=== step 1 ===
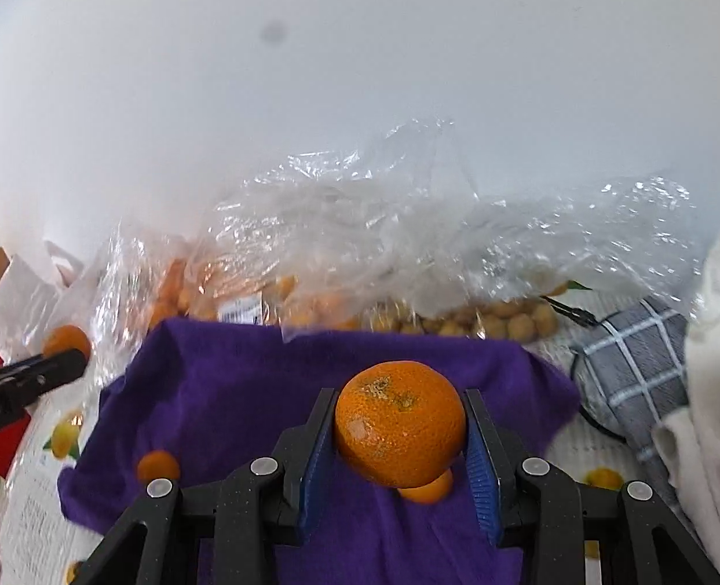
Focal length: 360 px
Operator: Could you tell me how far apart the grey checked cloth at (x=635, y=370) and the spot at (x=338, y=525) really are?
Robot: 21.7 cm.
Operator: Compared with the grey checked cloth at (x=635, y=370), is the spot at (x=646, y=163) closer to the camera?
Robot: Nope.
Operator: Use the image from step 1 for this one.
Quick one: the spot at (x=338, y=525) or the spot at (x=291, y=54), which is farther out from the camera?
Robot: The spot at (x=291, y=54).
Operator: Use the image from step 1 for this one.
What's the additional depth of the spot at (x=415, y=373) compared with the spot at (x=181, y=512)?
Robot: 4.2 cm.
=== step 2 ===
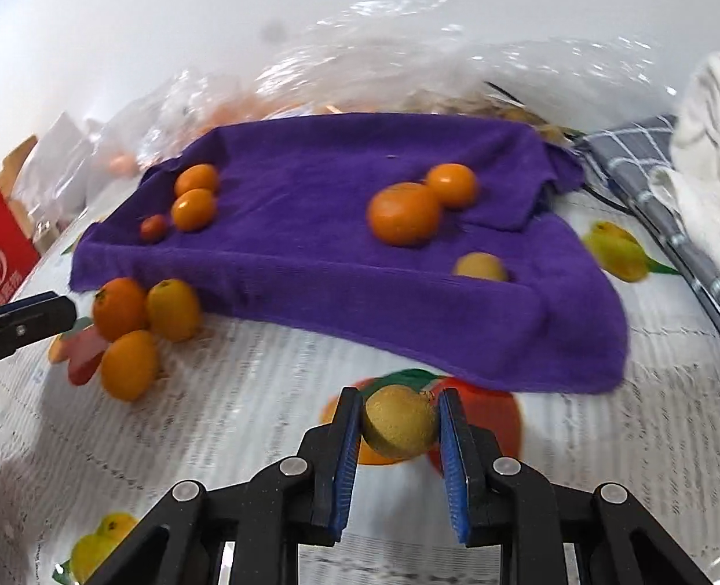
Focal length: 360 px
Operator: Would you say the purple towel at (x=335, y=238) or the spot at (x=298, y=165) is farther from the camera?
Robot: The spot at (x=298, y=165).
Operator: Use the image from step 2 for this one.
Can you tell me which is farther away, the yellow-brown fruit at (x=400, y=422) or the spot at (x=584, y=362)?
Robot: The spot at (x=584, y=362).
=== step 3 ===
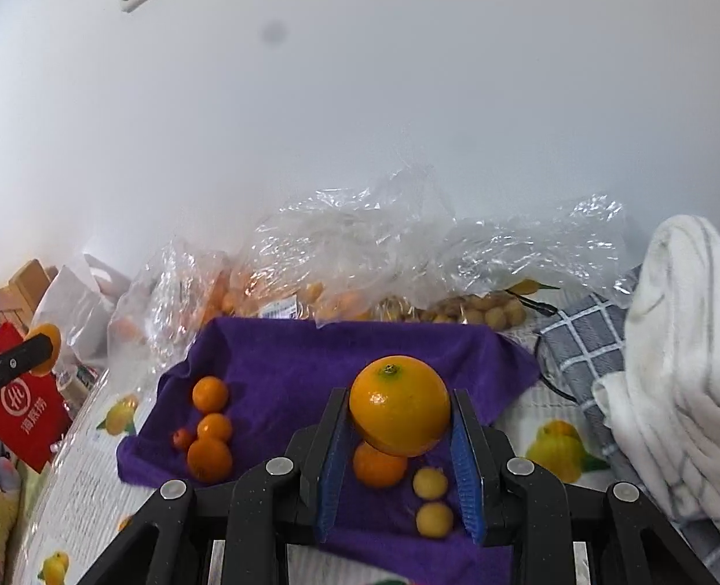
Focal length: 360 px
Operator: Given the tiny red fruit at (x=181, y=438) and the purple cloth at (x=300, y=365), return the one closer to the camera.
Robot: The tiny red fruit.
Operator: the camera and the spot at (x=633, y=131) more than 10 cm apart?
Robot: Yep.
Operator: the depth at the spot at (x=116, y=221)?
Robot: 54.2 cm.
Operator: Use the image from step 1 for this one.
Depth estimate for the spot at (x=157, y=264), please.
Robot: 33.9 cm.
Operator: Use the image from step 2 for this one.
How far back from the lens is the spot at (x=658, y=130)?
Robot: 21.3 cm.
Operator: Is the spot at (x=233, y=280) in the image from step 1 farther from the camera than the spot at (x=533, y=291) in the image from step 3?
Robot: Nope.
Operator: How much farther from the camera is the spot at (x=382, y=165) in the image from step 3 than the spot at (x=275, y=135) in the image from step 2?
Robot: 6.0 cm.
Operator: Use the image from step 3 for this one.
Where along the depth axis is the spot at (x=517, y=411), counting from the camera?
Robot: 27.5 cm.
